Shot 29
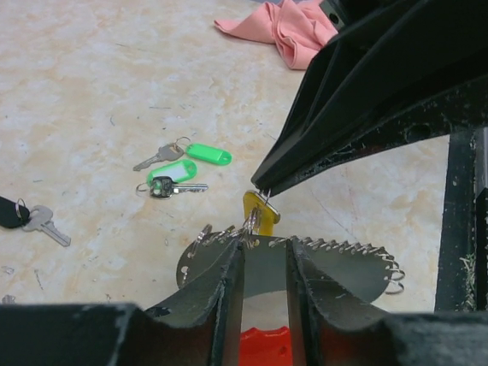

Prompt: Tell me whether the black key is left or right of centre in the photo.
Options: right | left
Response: left

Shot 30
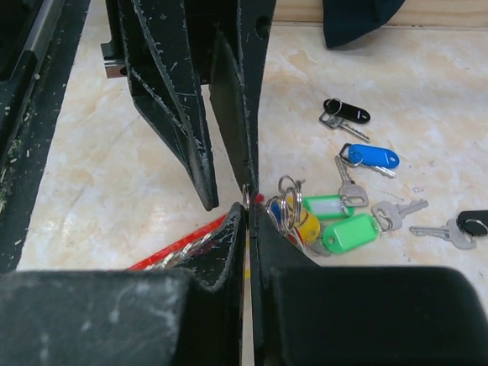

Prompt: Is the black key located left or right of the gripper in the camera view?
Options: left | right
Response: right

